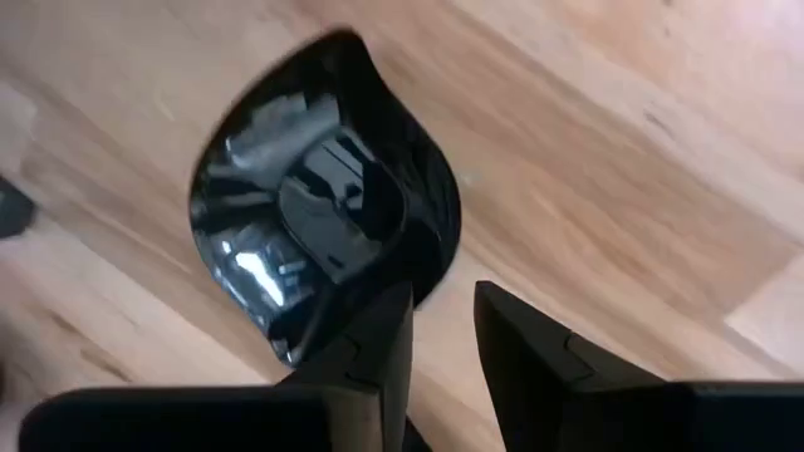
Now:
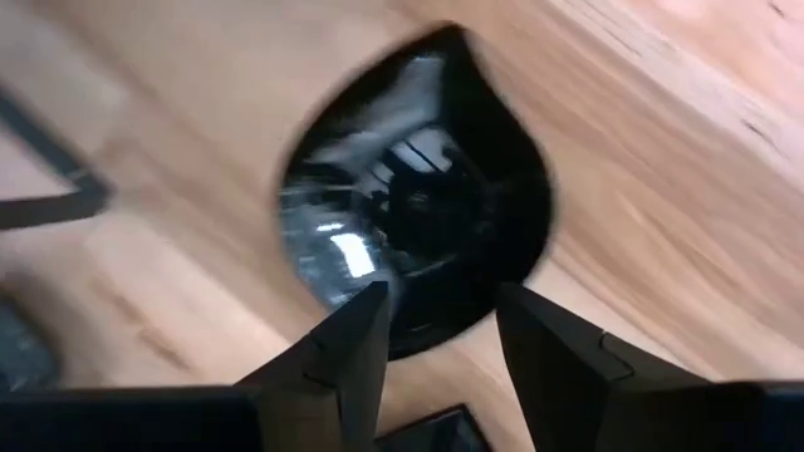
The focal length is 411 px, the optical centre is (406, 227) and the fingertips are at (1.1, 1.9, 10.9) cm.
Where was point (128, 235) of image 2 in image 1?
[59, 252]
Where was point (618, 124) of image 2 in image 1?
[525, 120]
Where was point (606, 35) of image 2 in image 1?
[508, 32]
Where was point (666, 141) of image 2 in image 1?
[574, 135]
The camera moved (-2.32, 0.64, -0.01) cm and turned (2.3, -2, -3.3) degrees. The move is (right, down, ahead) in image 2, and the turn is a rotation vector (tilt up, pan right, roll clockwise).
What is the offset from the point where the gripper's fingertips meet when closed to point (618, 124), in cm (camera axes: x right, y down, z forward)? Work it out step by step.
Match in image 1: (525, 120)
Lens distortion: small
Without the rotation = (525, 120) rotated by (-2.3, 2, 3.3) degrees = (545, 144)
Shift in x = 545 - 618 = -73 px
Pixels from centre = 545 - 406 = 139 px
Depth = (focal length * move right - pixels from centre * move ahead) / shift = (411 * (-2.32) - 139 * (-0.01)) / (-73) = (-953.52 - (-1.39)) / (-73) = -952.13 / (-73) = 13.0 cm
Right of the camera = (x - centre x) * depth / focal length = (618 - 406) * 13.0 / 411 = 6.7 cm
Down from the camera = (y - centre y) * depth / focal length = (124 - 227) * 13.0 / 411 = -3.3 cm
From the fingertips = (right, down, depth) - fingertips = (6.7, -3.3, 13.0) - (1.1, 1.9, 10.9) = (5.6, -5.2, 2.1) cm
Between the fingers? no
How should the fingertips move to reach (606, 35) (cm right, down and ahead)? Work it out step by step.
Match in image 1: (508, 32)
Lens distortion: small
Without the rotation = (508, 32) rotated by (-2.3, 2, 3.3) degrees = (532, 57)
Shift in x = 532 - 606 = -74 px
Pixels from centre = 532 - 406 = 126 px
Depth = (focal length * move right - pixels from centre * move ahead) / shift = (411 * (-2.32) - 126 * (-0.01)) / (-74) = (-953.52 - (-1.26)) / (-74) = -952.26 / (-74) = 12.9 cm
Right of the camera = (x - centre x) * depth / focal length = (606 - 406) * 12.9 / 411 = 6.3 cm
Down from the camera = (y - centre y) * depth / focal length = (35 - 227) * 12.9 / 411 = -6.0 cm
From the fingertips = (right, down, depth) - fingertips = (6.3, -6.0, 12.9) - (1.1, 1.9, 10.9) = (5.2, -7.9, 2.0) cm
Between the fingers? no
